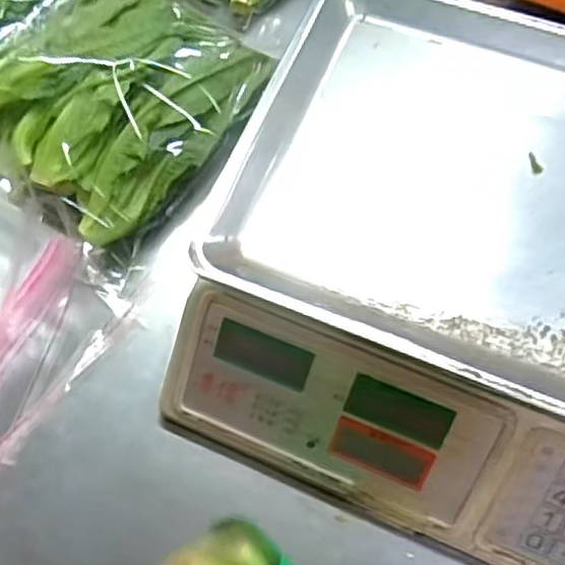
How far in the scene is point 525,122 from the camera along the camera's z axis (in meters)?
0.446

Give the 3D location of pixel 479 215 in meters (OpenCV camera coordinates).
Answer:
(0.114, -0.038, 0.420)

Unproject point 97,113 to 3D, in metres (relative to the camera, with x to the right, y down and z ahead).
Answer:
(-0.127, -0.115, 0.480)

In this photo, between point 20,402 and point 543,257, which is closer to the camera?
point 543,257

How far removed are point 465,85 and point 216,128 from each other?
173 mm

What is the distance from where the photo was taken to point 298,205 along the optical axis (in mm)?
411

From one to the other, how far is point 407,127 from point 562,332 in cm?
15.3

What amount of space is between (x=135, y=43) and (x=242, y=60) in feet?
0.257

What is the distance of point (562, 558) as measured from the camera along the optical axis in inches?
16.00

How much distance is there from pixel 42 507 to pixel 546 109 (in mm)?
401

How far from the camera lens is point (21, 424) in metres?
0.458

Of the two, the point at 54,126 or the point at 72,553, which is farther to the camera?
the point at 54,126

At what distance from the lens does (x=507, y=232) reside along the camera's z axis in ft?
1.359

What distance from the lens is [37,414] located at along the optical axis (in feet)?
1.512

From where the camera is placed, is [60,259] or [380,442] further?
[60,259]

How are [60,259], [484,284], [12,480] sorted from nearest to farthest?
[484,284]
[12,480]
[60,259]

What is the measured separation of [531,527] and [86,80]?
399 mm

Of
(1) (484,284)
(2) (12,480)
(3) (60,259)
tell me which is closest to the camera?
(1) (484,284)

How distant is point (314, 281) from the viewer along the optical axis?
1.301 feet

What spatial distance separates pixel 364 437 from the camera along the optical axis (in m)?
0.420

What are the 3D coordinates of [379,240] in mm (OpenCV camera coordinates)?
(55, -24, 412)

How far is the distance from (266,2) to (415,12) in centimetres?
17.3

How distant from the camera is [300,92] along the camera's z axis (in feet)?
1.442
